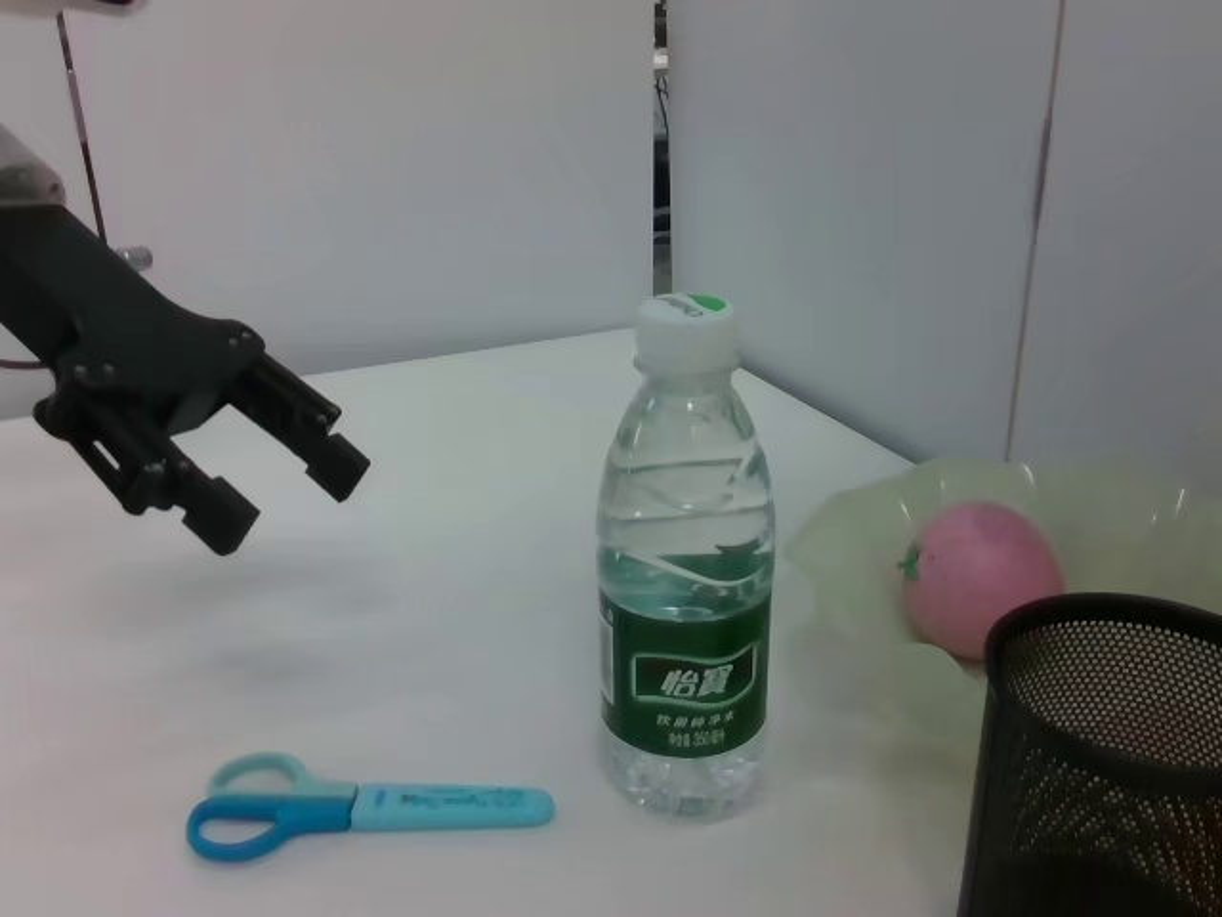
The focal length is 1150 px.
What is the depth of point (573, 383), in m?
0.83
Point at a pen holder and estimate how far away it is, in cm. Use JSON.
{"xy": [1096, 812], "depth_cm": 28.0}
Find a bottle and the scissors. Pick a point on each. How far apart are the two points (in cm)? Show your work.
Bottle: at (684, 501), depth: about 35.9 cm
Scissors: at (316, 807), depth: about 40.1 cm
Difference in the image plane: about 16.4 cm
Depth difference = 40.1 - 35.9 = 4.2 cm
Straight-line distance = sqrt(difference in the image plane^2 + depth difference^2) = sqrt(16.4^2 + 4.2^2) = 16.9 cm
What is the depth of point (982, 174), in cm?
59.5
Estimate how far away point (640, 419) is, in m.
0.36
